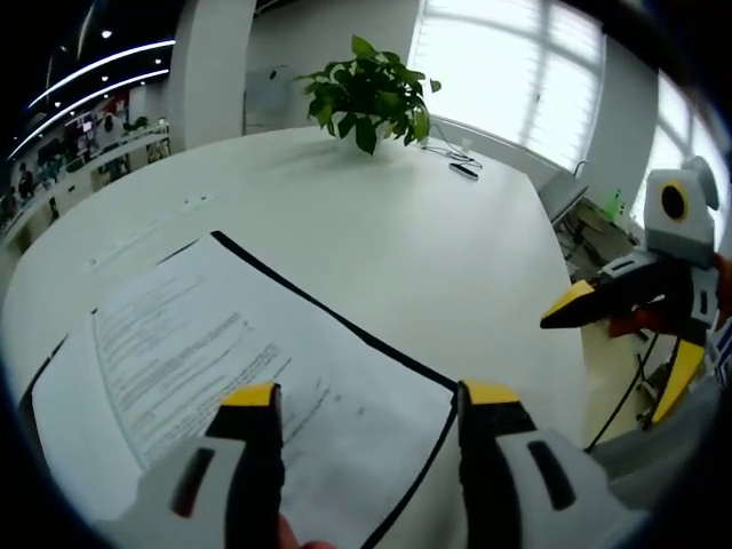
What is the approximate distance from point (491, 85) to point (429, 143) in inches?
46.36

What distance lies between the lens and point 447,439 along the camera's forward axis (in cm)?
12.7

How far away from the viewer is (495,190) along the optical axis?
24.88 inches

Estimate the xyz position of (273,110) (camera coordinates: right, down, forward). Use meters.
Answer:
(-1.188, -2.053, 2.328)

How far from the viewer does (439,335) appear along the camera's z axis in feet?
0.64

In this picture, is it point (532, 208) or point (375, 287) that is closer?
point (375, 287)

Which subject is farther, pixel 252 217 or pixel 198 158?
pixel 198 158

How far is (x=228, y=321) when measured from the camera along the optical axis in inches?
6.32

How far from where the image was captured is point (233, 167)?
1.523ft

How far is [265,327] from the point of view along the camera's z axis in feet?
0.54

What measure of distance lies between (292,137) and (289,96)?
216.4 cm

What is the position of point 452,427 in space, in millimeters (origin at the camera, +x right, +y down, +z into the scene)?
(57, 105, 134)

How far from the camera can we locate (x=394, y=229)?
322 mm

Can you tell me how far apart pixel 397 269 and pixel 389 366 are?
0.12 metres

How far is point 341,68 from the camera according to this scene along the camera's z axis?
474 millimetres

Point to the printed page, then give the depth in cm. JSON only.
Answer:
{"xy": [228, 343], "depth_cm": 14.7}

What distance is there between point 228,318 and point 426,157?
842 millimetres

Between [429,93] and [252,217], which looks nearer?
[252,217]
